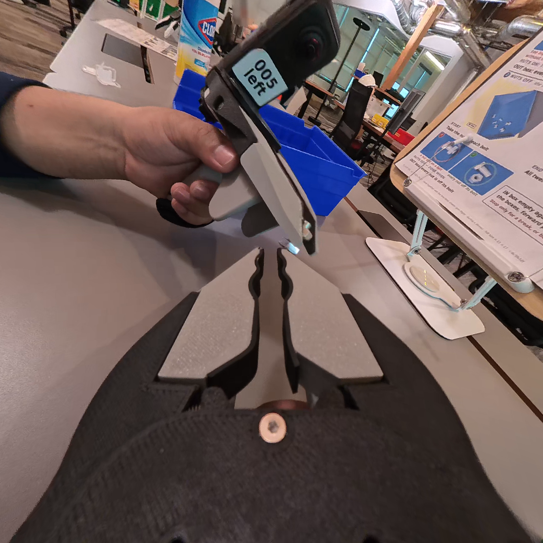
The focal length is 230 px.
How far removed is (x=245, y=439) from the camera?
0.048m

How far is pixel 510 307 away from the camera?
147.6cm

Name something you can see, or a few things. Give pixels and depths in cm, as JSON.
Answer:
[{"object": "white stand", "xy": [426, 296], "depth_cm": 39.9}, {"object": "wipes canister", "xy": [196, 41], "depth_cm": 58.3}, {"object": "blue bin", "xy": [311, 164], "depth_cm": 34.1}]

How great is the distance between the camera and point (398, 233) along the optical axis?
577 millimetres

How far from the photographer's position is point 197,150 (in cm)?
16.6

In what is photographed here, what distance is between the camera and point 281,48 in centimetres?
17.1

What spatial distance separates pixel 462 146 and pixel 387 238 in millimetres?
218

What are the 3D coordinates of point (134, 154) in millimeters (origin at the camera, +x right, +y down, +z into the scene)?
(-116, -99, 194)

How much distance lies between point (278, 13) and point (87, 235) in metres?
0.239

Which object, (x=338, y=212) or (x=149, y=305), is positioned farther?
(x=338, y=212)

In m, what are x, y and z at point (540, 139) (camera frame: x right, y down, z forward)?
(0.318, -0.156, 0.270)

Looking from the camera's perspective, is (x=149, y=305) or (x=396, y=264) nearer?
(x=149, y=305)

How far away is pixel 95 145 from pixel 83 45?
65.3 cm

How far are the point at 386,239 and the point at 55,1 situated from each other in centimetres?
609.4

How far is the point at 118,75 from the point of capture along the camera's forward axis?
52.1cm

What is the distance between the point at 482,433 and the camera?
9.81 inches

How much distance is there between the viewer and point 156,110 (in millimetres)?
182

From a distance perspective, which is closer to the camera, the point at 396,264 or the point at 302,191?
the point at 302,191
